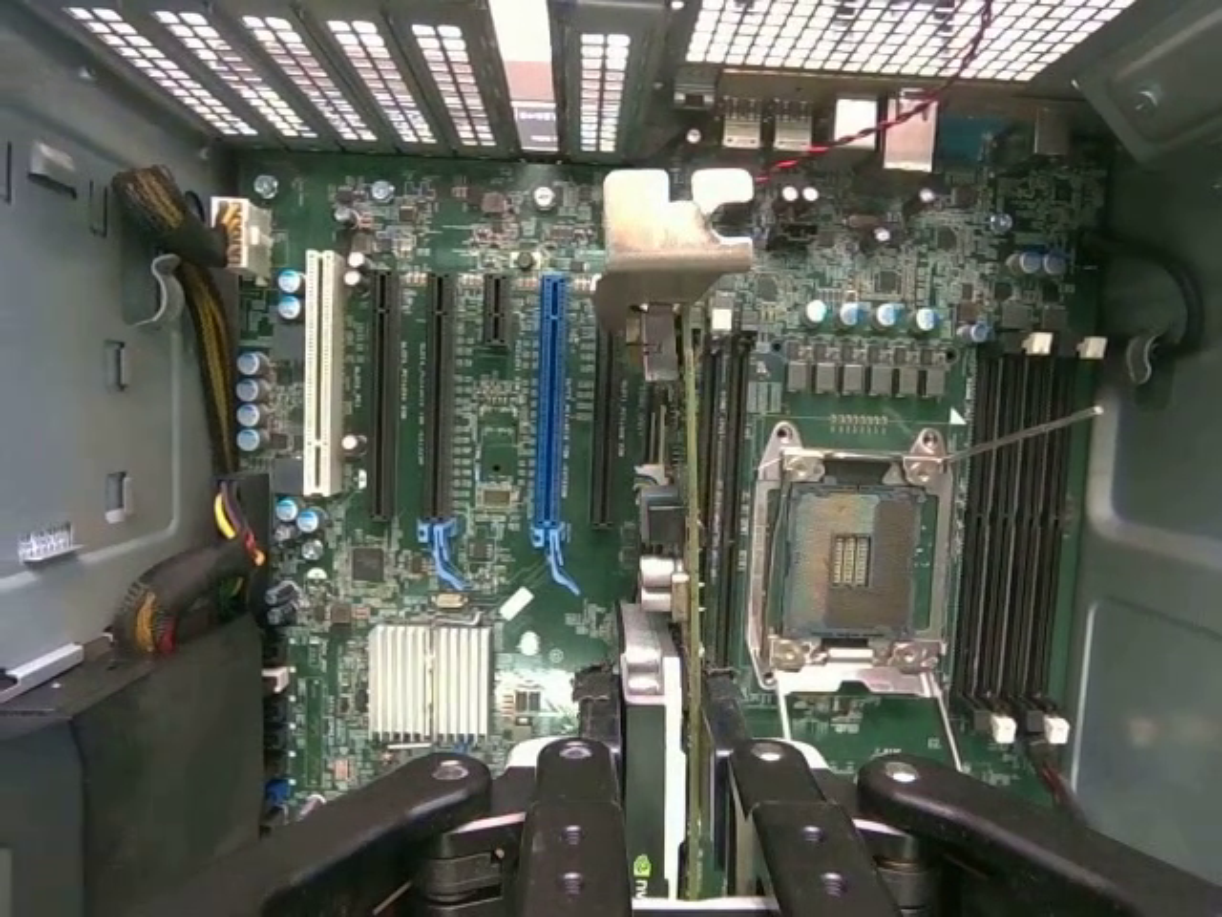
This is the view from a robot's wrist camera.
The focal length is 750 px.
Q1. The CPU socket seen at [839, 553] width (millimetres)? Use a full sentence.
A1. For the CPU socket seen at [839, 553], the width is 77 millimetres.

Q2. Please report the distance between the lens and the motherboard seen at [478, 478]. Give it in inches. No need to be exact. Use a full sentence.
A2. The motherboard seen at [478, 478] sits 11 inches from the camera.

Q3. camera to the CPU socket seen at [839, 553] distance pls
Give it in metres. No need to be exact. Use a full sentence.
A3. From where the picture was taken, the CPU socket seen at [839, 553] is about 0.29 metres away.

